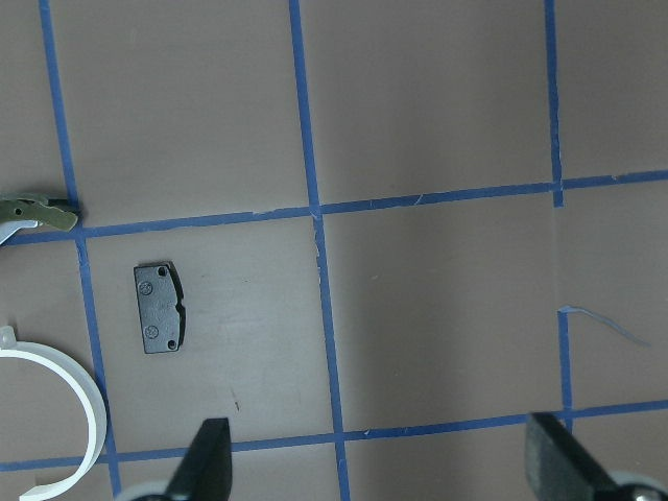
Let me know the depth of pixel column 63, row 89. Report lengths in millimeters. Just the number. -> 473
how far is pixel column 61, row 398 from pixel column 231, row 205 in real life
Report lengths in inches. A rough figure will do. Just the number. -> 11
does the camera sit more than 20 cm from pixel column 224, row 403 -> Yep.
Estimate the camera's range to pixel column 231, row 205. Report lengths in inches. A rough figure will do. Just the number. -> 19
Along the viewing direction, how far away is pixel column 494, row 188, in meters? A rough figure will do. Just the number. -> 0.48
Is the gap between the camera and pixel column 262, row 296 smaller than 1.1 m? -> Yep.
